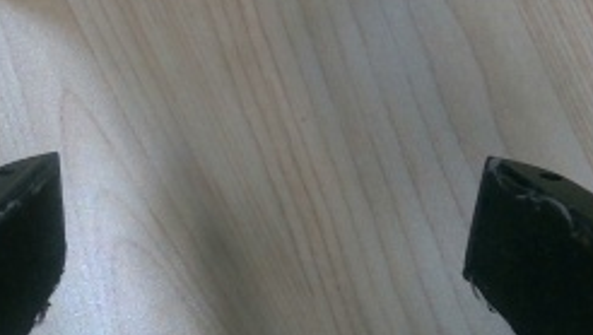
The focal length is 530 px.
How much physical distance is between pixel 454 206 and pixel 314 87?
52mm

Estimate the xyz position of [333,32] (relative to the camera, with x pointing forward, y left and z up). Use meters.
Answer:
(0.155, -0.010, 0.039)

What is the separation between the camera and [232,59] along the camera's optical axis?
0.15 metres

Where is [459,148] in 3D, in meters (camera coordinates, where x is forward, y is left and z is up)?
(0.158, -0.045, 0.006)

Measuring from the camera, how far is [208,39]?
0.15m

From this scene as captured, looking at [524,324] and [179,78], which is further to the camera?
[179,78]

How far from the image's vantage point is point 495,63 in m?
0.16

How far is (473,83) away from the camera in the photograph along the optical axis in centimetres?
15.9

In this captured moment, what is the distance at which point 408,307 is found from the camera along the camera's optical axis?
154 millimetres

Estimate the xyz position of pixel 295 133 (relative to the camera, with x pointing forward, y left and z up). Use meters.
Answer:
(0.152, 0.001, 0.010)

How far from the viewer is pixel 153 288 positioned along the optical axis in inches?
5.68

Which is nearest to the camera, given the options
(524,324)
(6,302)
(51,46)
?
(6,302)

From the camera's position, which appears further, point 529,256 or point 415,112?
point 415,112

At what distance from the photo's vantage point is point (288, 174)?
0.15m

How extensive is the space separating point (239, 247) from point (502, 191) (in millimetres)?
77

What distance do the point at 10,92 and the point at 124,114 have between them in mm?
34

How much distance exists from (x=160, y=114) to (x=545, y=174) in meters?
0.10

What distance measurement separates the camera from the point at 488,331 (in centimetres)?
15.6

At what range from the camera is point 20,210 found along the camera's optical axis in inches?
2.90

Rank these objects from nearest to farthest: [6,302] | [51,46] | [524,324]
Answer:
[6,302] → [524,324] → [51,46]

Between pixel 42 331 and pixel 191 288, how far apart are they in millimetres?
44

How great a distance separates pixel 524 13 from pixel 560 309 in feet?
0.35

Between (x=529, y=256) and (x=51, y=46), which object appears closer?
(x=529, y=256)
